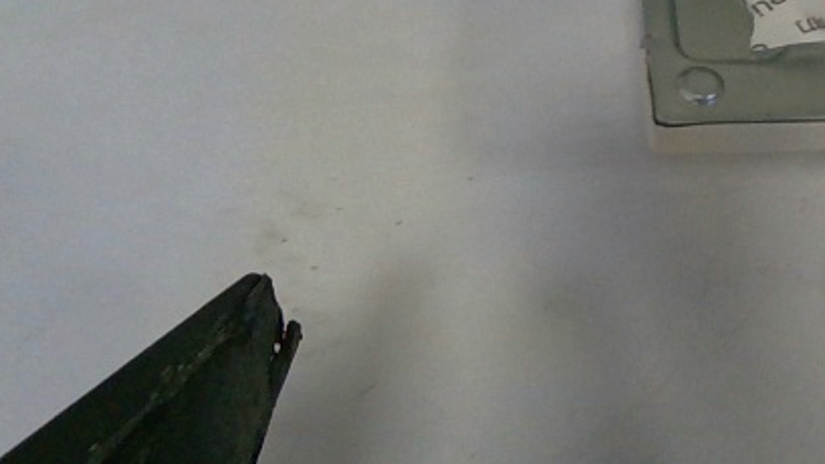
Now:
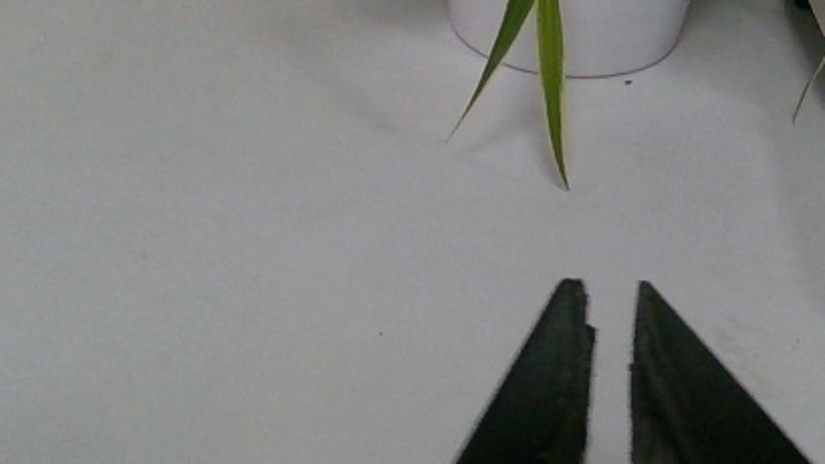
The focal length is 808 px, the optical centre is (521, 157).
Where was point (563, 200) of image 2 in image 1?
[84, 3]
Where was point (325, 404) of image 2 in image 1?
out of view
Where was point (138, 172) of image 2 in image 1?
out of view
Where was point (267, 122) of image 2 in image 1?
out of view
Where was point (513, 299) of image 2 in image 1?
out of view
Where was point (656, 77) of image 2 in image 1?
out of view
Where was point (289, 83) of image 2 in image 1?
out of view
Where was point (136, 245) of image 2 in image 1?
out of view
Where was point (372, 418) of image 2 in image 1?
out of view
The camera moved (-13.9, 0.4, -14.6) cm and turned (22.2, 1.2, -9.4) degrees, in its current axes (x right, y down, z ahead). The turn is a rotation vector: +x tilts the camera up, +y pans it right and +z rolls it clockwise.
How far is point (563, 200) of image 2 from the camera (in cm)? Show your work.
Match in image 1: (84, 3)
Lens distortion: small
With the camera's turn undone = (84, 3) rotated by (-22.2, -1.2, 9.4) degrees = (74, 247)
Disparity in x = 74 - 563 = -489 px
Pixels from centre = 74 - 521 = -447 px
Depth = (focal length × move right - pixels from centre × move ahead) / disparity = (808 × (-13.9) - (-447) × (-14.6)) / (-489) = (-11231.2 - 6526.2) / (-489) = -17757.4 / (-489) = 36.3 cm
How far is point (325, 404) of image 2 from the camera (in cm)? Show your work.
Match in image 1: out of view, so can't triangulate
Depth by eye ≈ 26.3 cm
